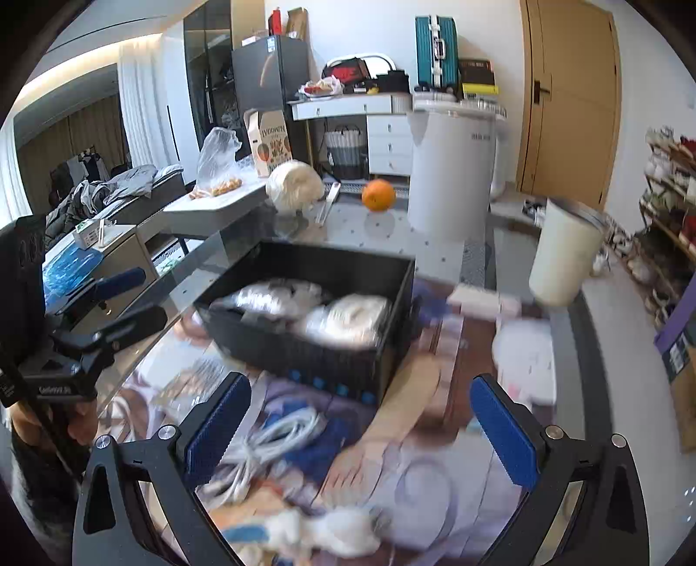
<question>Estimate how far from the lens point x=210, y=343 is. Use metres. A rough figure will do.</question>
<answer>0.27 m.</answer>
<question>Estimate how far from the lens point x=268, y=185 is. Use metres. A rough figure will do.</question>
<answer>0.52 m.</answer>
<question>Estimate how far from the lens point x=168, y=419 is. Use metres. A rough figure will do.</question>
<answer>0.19 m.</answer>
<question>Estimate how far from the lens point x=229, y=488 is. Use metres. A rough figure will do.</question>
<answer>0.15 m.</answer>
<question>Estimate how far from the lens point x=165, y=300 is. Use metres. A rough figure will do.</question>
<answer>0.34 m.</answer>
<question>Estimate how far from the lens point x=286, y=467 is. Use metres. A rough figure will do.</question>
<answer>0.17 m.</answer>
